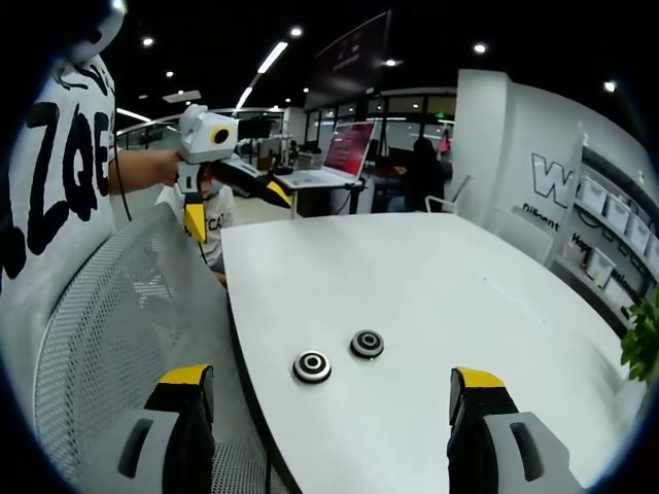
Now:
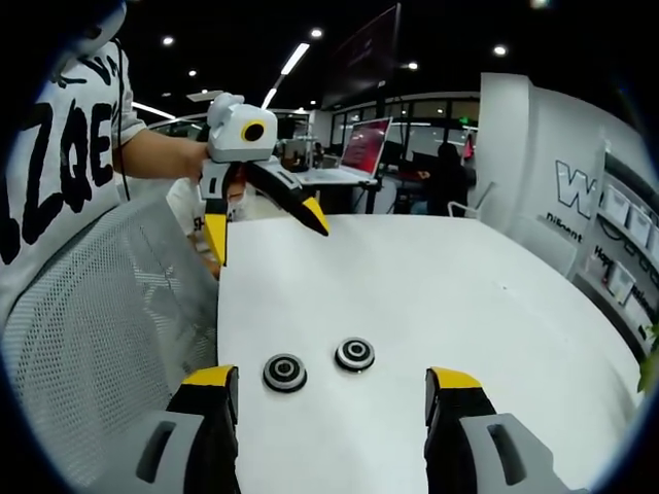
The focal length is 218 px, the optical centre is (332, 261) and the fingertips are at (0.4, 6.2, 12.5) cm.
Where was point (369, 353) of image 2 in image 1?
[379, 342]
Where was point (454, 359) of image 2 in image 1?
[453, 348]
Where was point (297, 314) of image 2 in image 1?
[308, 312]
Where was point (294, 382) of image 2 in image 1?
[322, 374]
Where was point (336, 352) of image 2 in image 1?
[351, 343]
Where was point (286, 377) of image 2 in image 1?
[315, 369]
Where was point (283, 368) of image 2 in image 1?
[312, 362]
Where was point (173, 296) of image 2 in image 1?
[193, 306]
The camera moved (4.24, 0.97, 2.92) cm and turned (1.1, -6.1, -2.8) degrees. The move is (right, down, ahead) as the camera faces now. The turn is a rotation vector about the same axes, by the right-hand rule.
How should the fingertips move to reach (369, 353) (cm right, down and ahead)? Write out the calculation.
Same point in image 1: (379, 342)
Lens distortion: small
Corrected for the turn = (379, 342) rotated by (-1.1, 6.1, 2.8) degrees = (400, 352)
Parallax in x = 400 - 369 = 31 px
Pixels from centre = 400 - 332 = 68 px
Depth = (focal length * move right - pixels from centre * move ahead) / parallax = (218 * 4.24 - 68 * 2.92) / 31 = (924.32 - 198.56) / 31 = 725.76 / 31 = 23.4 cm
Right of the camera ~ 4.2 cm
Down from the camera ~ 10.7 cm
From the fingertips = (right, down, depth) - fingertips = (4.2, 10.7, 23.4) - (0.4, 6.2, 12.5) = (3.8, 4.5, 10.9) cm
Would closing now pinch that exact spot? no
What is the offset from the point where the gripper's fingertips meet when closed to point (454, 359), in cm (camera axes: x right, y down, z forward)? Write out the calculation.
Same point in image 1: (453, 348)
Lens distortion: too large to triangulate
Estimated depth ~ 23.8 cm
Right of the camera ~ 16.3 cm
Down from the camera ~ 13.2 cm
From the fingertips = (right, down, depth) - fingertips = (16.3, 13.2, 23.8) - (0.4, 6.2, 12.5) = (15.9, 7.0, 11.3) cm
Would closing now pinch that exact spot? no
